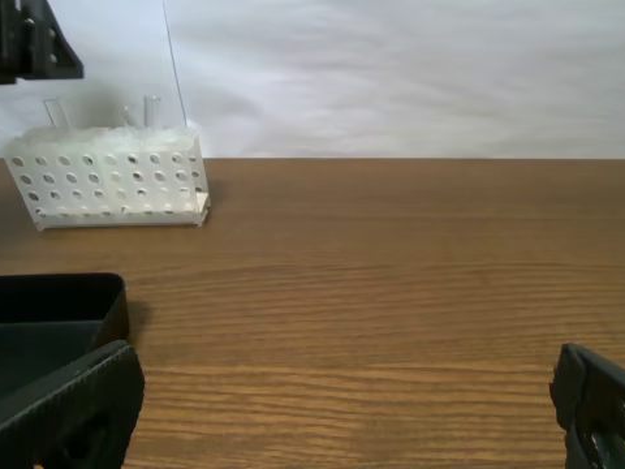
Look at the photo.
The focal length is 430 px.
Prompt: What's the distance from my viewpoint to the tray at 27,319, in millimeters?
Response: 355 millimeters.

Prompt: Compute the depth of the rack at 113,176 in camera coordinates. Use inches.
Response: 17.8 inches.

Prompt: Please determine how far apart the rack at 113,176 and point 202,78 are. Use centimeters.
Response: 20.6 centimeters.

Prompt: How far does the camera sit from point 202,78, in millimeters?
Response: 584 millimeters.

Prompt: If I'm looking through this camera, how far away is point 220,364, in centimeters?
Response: 31.6 centimeters.

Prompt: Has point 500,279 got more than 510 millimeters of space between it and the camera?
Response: No.

